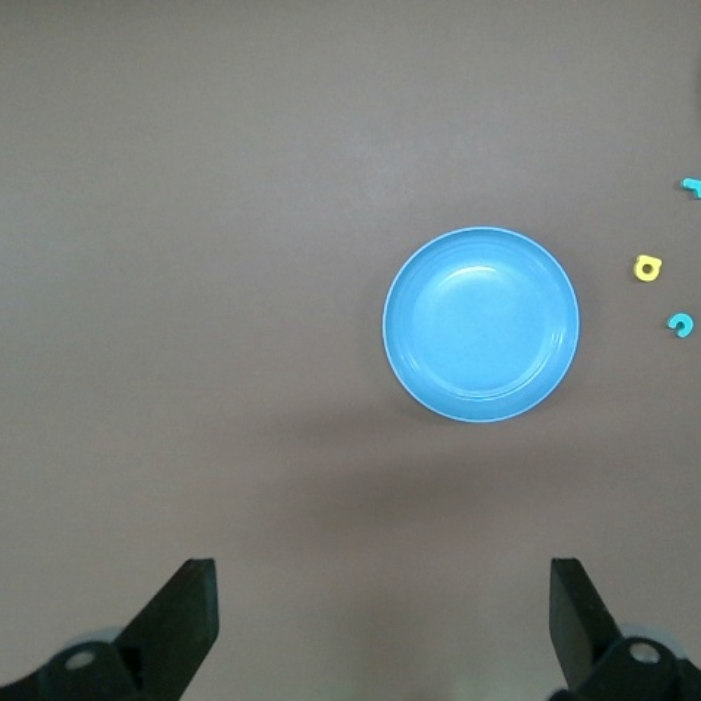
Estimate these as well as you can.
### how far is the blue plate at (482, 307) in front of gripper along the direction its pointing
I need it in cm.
42.6 cm

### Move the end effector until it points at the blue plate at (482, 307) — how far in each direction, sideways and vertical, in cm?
right by 7.3 cm and up by 7.6 cm

